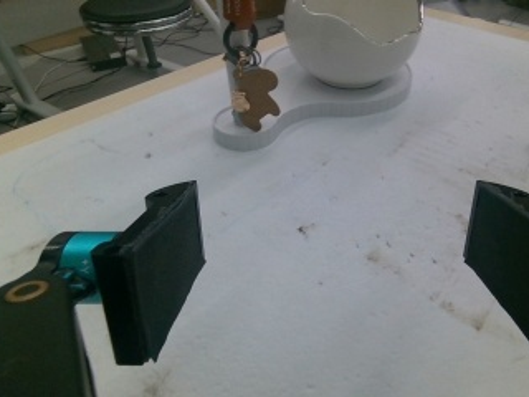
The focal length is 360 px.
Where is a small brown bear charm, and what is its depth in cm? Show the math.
Position in the image: (255, 103)
Endpoints: (257, 68), (257, 129)
Size in pixels = 129 - 68 = 61 px
Actual size ≈ 5.2 cm
Distance = focal length × actual size / size in pixels = 360 × 5.2 / 61 = 30.7 cm
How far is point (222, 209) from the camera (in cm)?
26.1
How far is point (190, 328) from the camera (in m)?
0.194
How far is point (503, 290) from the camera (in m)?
0.091
